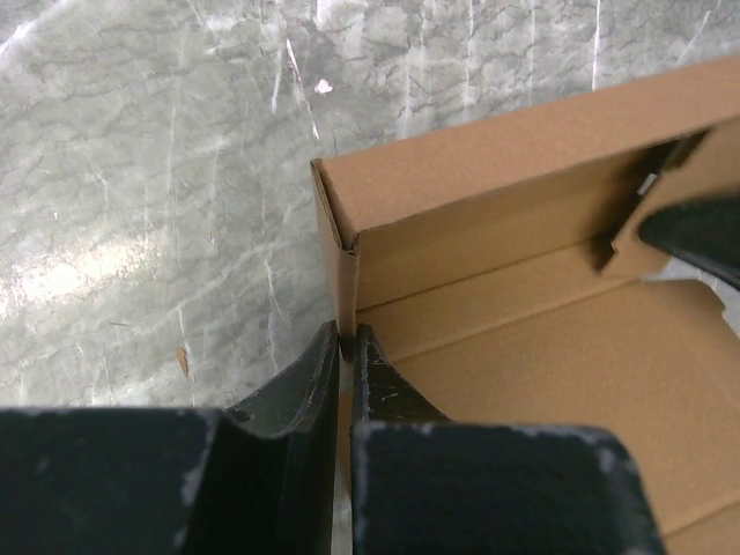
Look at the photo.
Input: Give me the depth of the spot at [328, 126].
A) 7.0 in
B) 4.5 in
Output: A
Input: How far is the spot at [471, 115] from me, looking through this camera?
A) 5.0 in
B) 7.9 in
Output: B
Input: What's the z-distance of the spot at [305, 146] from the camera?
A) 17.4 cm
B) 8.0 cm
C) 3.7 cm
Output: A
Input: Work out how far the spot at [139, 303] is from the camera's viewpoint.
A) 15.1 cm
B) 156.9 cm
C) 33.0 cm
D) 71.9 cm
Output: A
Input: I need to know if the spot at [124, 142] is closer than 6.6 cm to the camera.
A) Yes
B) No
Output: B
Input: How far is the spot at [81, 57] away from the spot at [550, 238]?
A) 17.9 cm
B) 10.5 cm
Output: A
